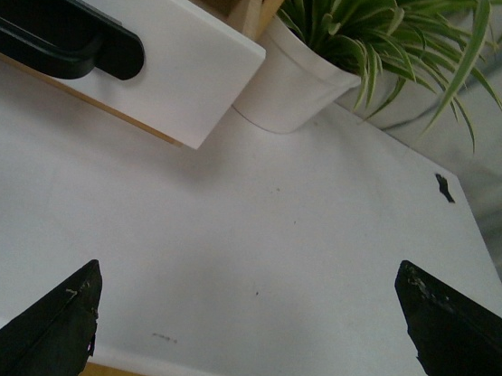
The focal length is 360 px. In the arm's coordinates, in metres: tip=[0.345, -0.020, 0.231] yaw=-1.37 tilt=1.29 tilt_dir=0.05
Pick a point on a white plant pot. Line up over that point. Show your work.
White plant pot: at (294, 80)
Going straight down, the gripper lands: below the picture
Gap right in the picture ≈ 0.135 m
Gap up in the picture ≈ 0.316 m
Picture right, in the arm's axes = (cos(yaw), sin(yaw)) = (cos(-1.37), sin(-1.37)) = (0.199, -0.980)
Picture up, in the arm's axes = (-sin(yaw), cos(yaw)) = (0.980, 0.199)
Move = gap right × picture right + gap up × picture up = 0.135 × (0.199, -0.980) + 0.316 × (0.980, 0.199) = (0.337, -0.069) m
Target = tip + move = (0.345, -0.020) + (0.337, -0.069) = (0.682, -0.089) m
Length of the move = √(0.337² + (-0.069)²) = 0.344 m
Lined up before the move (within 0.02 m)? 0.344 ≥ 0.02, so no
